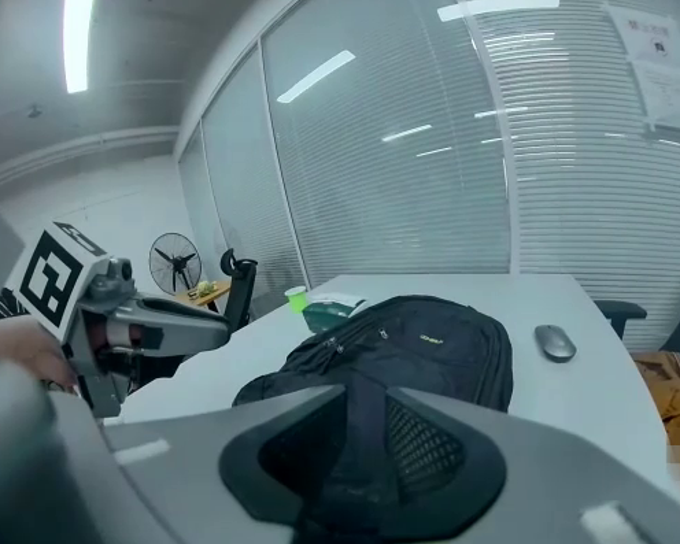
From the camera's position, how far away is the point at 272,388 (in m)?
0.276

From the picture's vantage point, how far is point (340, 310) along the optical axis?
460mm

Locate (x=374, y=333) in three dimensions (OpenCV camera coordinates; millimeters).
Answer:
(66, 118, 379)

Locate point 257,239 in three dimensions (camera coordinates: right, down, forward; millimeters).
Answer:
(-628, -252, 1539)

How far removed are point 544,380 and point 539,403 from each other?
4.8 centimetres

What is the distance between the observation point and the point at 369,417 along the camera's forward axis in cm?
22.3

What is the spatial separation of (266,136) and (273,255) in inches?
30.45

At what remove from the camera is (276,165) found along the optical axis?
114.4cm

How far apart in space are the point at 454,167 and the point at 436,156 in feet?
0.248

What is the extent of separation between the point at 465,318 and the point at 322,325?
1.057 feet

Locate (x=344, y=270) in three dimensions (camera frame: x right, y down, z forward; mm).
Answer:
(24, -8, 1077)

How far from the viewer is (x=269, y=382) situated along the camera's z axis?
28.7 centimetres

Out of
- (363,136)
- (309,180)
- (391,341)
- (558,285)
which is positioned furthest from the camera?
(309,180)

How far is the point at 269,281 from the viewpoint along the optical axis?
162.7cm

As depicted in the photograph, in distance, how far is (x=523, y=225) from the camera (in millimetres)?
519

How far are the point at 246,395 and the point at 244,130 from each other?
1616mm

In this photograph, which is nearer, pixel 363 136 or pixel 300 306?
pixel 300 306

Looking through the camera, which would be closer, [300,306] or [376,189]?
[300,306]

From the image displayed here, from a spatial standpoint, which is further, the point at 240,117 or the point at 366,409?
the point at 240,117

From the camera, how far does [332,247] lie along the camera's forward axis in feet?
3.545

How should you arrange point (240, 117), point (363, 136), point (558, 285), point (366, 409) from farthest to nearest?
point (240, 117)
point (363, 136)
point (558, 285)
point (366, 409)

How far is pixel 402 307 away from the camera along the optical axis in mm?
415

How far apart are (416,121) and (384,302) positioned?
2.206 feet
